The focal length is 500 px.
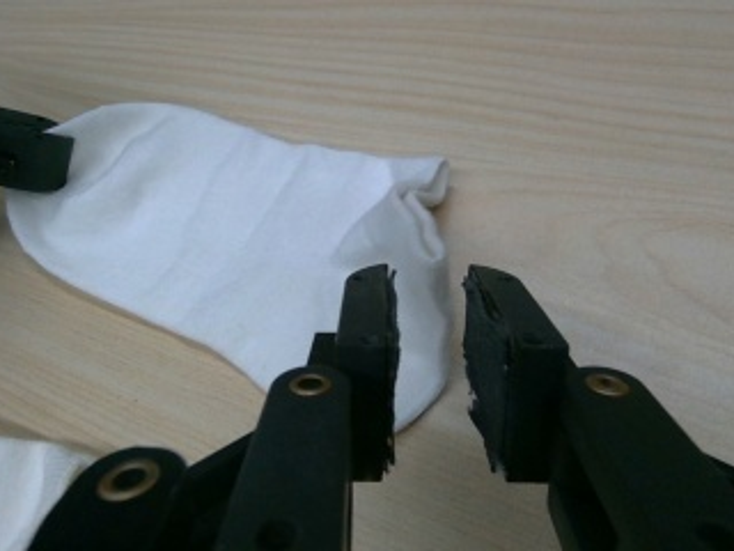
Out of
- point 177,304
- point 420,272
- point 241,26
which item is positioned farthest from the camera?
point 241,26

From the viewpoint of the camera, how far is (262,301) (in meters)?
0.16

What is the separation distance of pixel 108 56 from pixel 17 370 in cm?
16.2

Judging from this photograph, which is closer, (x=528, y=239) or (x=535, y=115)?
(x=528, y=239)

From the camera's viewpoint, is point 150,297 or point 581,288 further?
point 150,297

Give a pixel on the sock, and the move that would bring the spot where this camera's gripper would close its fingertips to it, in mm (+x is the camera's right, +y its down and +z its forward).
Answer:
[207, 242], offset (-68, -18, 64)

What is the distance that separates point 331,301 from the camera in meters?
0.15

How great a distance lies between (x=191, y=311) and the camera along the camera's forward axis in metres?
0.17

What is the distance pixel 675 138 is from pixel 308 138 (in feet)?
0.41

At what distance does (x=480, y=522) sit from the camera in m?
0.12

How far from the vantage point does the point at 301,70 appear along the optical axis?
211mm

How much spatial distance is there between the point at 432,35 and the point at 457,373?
5.73 inches

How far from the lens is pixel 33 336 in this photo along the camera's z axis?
17.6 cm

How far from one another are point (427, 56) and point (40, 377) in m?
0.18

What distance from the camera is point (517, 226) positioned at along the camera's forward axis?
0.15m

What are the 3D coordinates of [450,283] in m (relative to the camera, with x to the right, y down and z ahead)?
(0.024, 0.002, 0.141)

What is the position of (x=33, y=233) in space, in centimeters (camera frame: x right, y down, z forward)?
(-12.7, -1.6, 19.3)

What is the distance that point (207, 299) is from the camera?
0.17 metres
